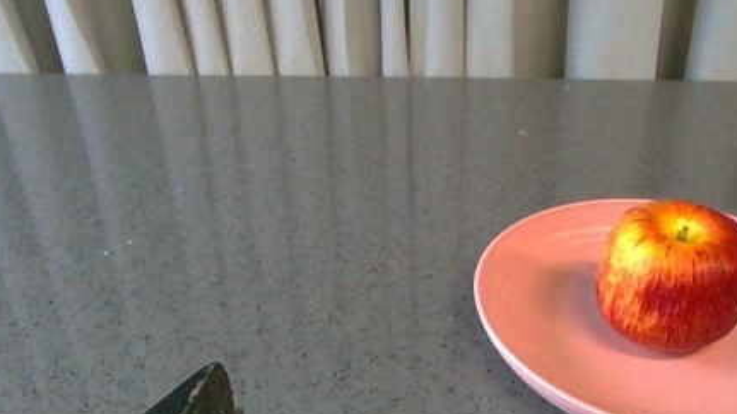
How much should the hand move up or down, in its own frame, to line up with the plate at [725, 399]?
147 mm down

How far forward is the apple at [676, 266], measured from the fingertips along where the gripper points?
170 mm

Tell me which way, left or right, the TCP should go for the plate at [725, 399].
right

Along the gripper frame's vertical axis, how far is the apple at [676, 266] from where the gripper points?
92 mm down

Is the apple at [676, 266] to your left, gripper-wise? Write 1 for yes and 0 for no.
0

